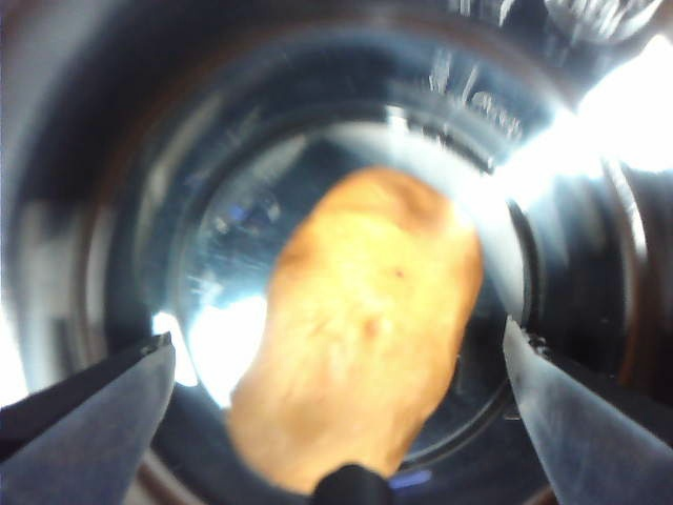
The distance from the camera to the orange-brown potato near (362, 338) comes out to 113 millimetres.
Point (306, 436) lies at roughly 113 millimetres from the camera.
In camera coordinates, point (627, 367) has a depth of 145 millimetres.
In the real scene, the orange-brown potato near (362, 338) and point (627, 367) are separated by 89 millimetres, point to point.
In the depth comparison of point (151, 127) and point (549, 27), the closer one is point (549, 27).
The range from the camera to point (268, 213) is 181 millimetres.
